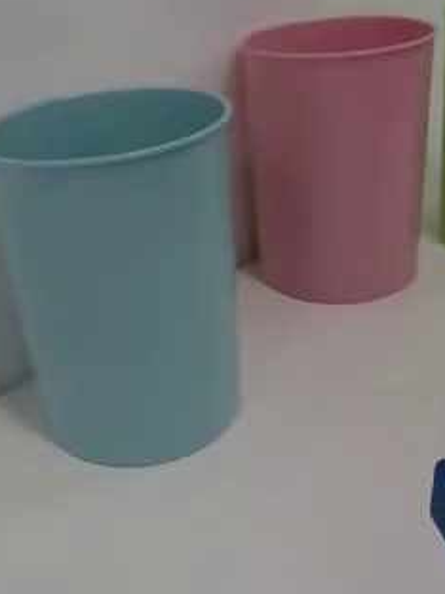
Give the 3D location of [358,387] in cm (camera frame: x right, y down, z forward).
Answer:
(10.2, 6.8, 57.9)

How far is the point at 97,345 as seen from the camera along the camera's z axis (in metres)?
0.465

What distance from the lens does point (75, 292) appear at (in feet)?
1.461

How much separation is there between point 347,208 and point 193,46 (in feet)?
0.628

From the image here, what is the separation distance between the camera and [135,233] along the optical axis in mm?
427

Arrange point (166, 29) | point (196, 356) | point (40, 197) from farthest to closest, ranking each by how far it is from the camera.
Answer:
point (166, 29) > point (196, 356) > point (40, 197)

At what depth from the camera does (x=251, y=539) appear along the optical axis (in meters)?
0.454

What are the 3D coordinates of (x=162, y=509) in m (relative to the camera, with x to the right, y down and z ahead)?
(-0.039, 0.136, 0.480)

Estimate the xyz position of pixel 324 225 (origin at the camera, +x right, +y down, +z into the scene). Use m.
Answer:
(0.087, -0.062, 0.656)

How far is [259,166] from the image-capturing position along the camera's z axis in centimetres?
67.0

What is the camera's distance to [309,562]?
1.429 feet

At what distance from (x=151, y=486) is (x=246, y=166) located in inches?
13.43

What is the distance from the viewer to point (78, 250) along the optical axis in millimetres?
428

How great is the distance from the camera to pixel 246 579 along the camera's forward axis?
42.9 cm

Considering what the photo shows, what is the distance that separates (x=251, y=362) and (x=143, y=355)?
0.165 metres

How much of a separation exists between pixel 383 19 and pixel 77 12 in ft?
0.987

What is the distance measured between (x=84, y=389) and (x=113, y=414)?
2.5 centimetres

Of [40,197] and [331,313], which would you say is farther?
[331,313]

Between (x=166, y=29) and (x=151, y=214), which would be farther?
(x=166, y=29)

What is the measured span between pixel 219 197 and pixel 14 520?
24.6cm

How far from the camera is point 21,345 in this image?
1.982ft

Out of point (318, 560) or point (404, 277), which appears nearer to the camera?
point (318, 560)

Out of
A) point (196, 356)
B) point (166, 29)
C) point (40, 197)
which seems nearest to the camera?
point (40, 197)
